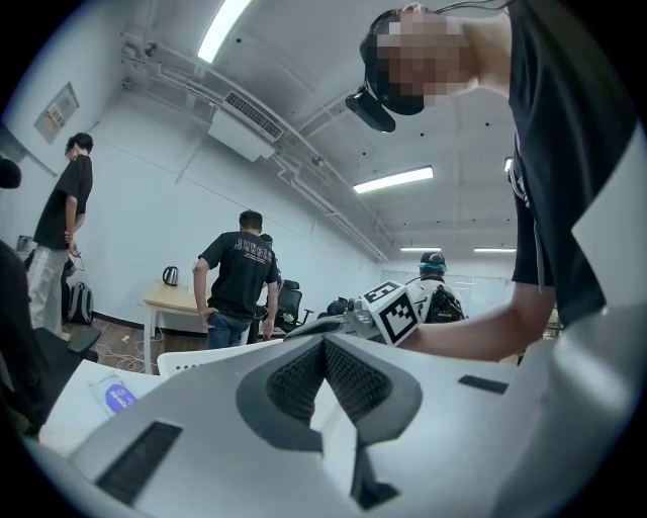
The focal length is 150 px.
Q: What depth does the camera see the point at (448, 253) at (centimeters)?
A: 460 centimeters
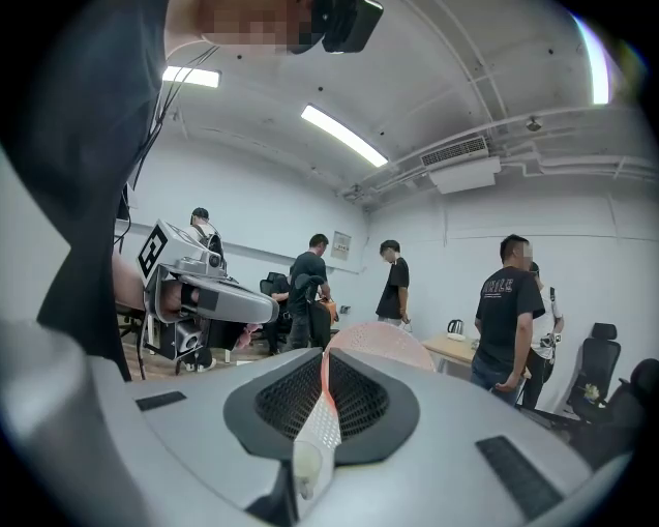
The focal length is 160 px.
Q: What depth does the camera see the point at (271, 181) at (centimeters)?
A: 255 centimeters
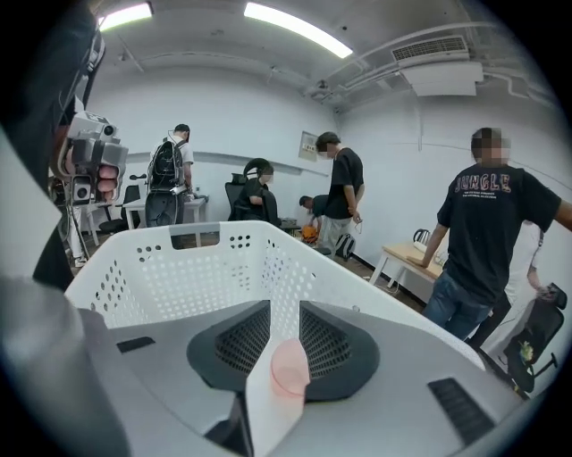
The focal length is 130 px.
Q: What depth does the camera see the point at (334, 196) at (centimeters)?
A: 129 centimeters
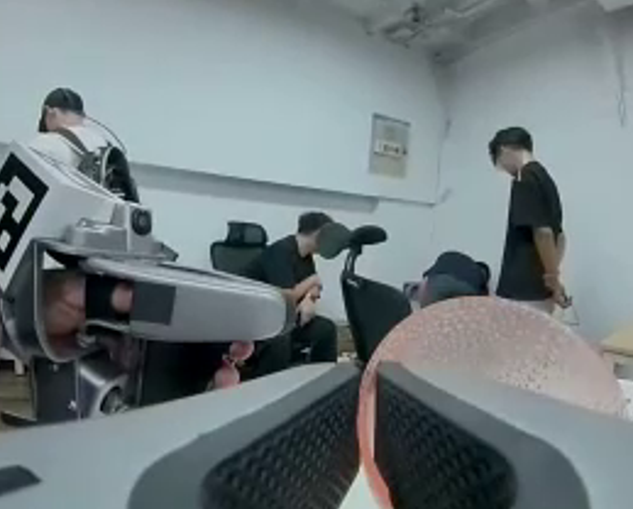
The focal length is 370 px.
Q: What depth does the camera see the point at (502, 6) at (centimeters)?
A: 264 centimeters
